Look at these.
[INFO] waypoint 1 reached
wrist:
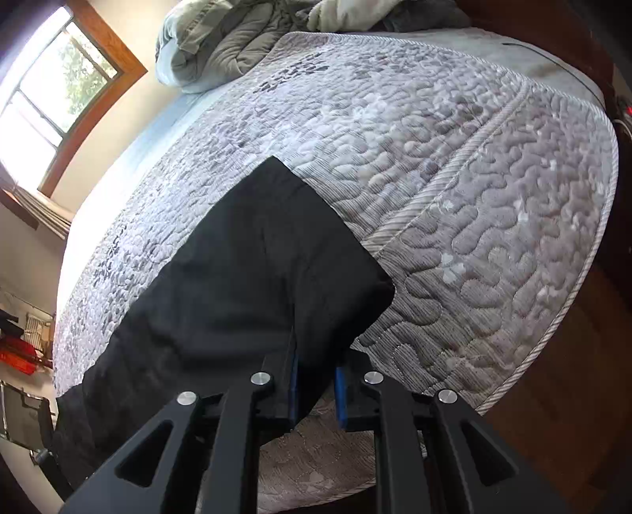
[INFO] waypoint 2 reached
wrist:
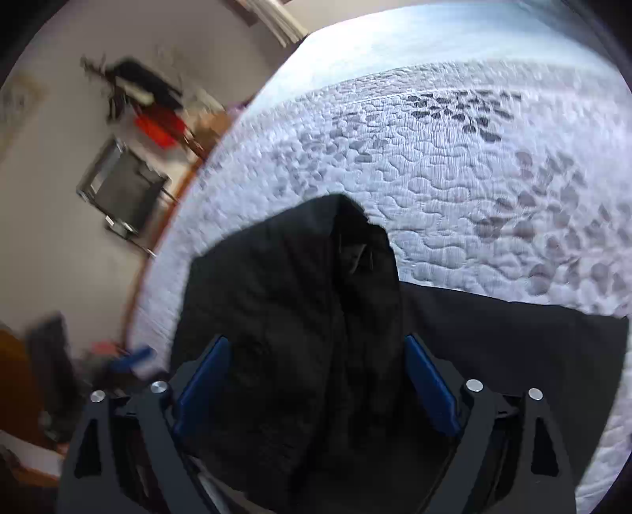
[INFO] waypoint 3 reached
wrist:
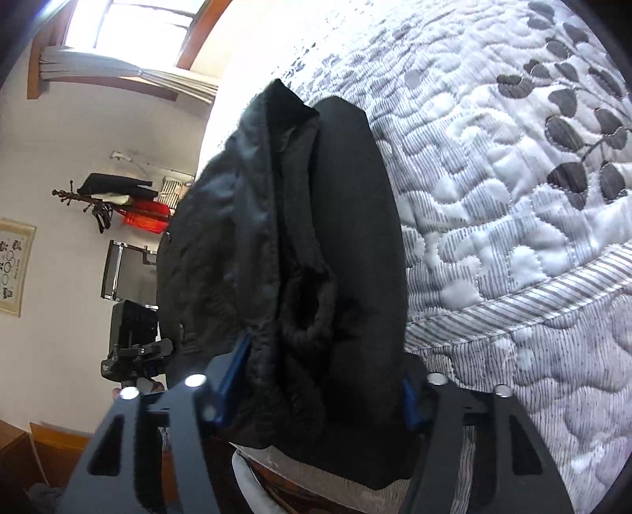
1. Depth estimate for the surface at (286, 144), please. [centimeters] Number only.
10.5
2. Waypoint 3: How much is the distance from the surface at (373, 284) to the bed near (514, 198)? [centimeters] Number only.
7.8
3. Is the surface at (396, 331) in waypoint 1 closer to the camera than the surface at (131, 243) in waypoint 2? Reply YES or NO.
YES.
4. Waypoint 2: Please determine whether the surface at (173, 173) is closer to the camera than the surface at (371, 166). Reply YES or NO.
NO.
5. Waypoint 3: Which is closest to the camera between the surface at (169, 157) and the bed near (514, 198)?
bed near (514, 198)
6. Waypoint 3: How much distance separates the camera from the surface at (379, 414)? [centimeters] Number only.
8.6
